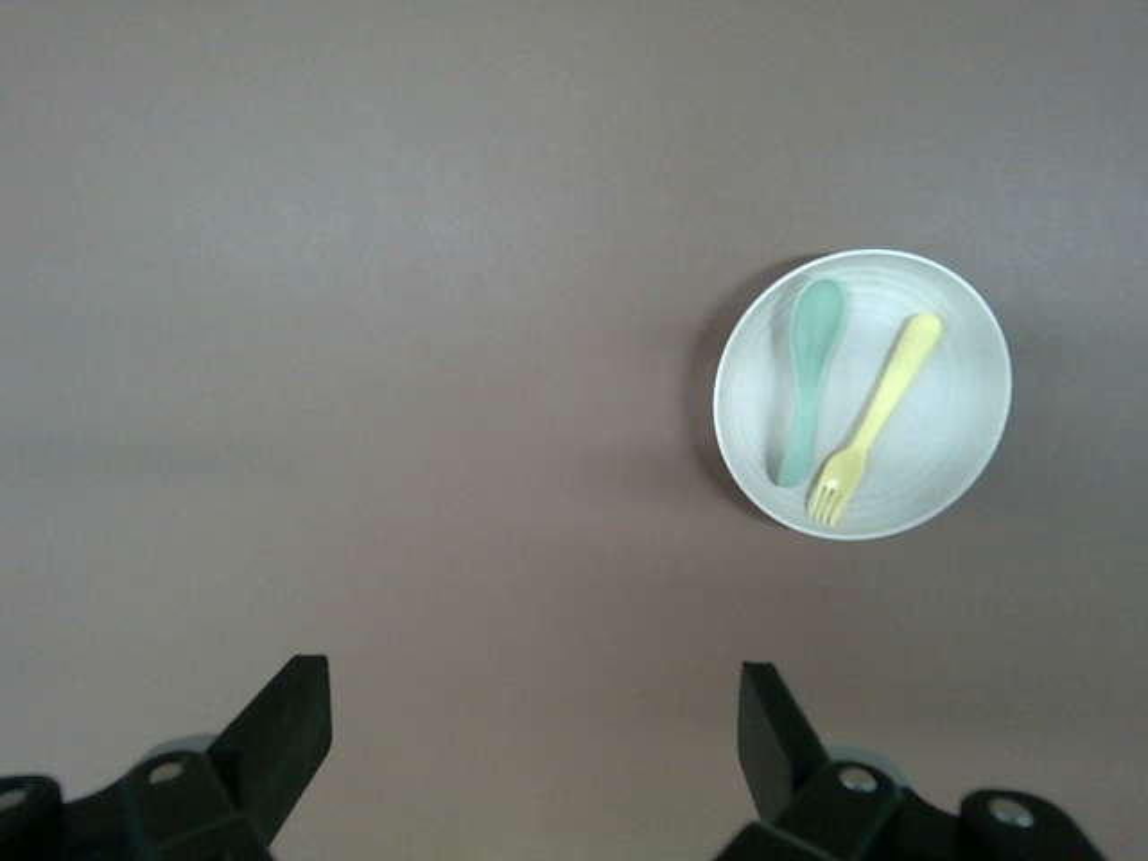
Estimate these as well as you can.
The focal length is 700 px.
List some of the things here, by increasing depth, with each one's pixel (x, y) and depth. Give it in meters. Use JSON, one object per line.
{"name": "mint green spoon", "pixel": [818, 314], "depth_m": 0.468}
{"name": "white plate", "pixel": [951, 422], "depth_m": 0.492}
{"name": "yellow fork", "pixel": [842, 474], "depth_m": 0.498}

